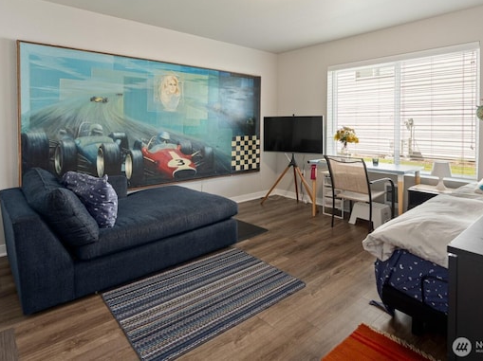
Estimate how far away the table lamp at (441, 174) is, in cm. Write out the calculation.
Edge pixels: (441, 160), (441, 191)
True span ≈ 33.0 cm
Apparent span = 191 − 160 = 31 px
Focal length ≈ 310 px
Distance = focal length × true span / apparent span = 310 × 33.0 / 31 = 330.0 cm
